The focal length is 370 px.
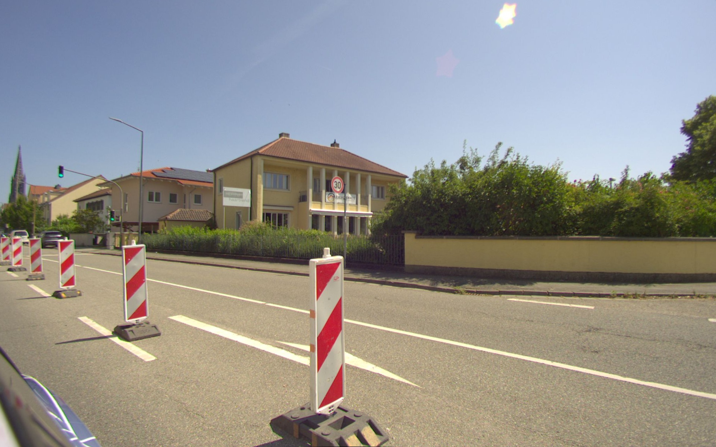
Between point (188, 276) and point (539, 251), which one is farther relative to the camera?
point (188, 276)

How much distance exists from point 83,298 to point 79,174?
2555cm

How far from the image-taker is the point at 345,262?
46.3 feet

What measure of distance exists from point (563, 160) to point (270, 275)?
953 centimetres

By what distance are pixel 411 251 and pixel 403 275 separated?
796 millimetres

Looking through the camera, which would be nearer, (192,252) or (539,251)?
(539,251)

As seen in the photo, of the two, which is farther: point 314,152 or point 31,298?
point 314,152

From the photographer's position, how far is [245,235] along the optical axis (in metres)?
19.7

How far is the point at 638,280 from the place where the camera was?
9526mm

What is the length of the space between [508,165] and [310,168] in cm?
1939

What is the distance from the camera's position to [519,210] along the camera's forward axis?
10.2 meters

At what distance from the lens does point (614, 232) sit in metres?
10.1

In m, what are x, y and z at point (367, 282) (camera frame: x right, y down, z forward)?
(0.44, 1.67, 10.58)

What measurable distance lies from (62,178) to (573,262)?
32.9 meters

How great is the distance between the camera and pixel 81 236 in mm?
38810

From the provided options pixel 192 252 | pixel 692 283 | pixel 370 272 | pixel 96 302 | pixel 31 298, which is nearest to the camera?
pixel 96 302

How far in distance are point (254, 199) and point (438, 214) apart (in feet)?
57.6

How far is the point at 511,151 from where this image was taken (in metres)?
11.6

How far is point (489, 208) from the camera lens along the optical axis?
35.6 ft

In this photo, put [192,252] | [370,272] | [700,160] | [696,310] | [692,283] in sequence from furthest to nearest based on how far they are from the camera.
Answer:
[700,160]
[192,252]
[370,272]
[692,283]
[696,310]

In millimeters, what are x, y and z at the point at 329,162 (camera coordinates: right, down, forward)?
(-1894, -4748, 30634)

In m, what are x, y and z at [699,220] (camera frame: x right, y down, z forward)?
(9.45, -0.05, 10.14)

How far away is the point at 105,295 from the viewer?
8.57 meters
